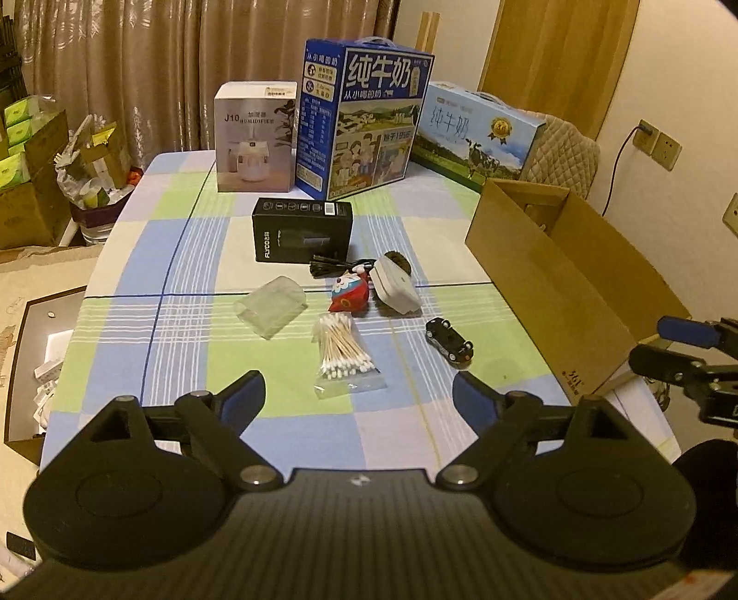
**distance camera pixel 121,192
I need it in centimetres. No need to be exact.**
90 cm

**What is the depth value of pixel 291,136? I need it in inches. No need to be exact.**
20 in

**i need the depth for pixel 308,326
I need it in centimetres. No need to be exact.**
40 cm

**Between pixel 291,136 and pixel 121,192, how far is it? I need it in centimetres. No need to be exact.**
77 cm

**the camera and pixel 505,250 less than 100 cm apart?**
Yes

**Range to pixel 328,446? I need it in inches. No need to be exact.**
12 in

